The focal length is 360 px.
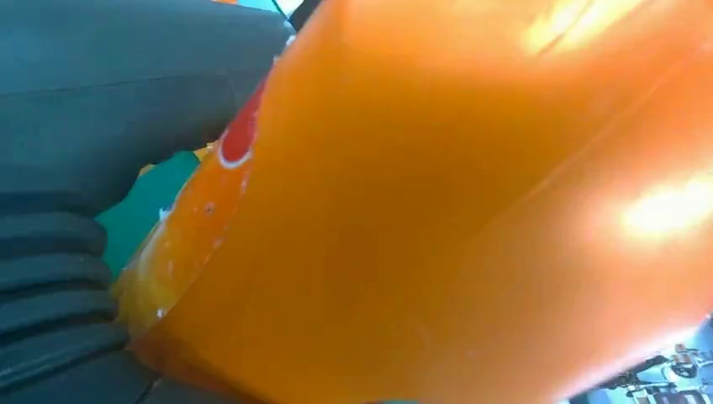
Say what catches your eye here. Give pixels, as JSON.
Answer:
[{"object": "ribbed cover", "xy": [51, 279]}]

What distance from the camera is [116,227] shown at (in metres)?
0.299

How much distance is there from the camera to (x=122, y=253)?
29.3cm
